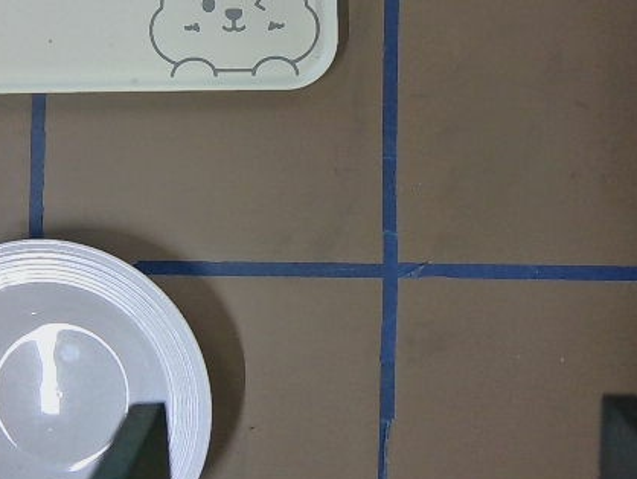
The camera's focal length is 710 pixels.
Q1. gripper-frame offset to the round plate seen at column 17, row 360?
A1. 226 mm to the left, then 117 mm down, then 314 mm forward

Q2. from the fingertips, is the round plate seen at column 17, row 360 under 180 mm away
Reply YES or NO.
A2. NO

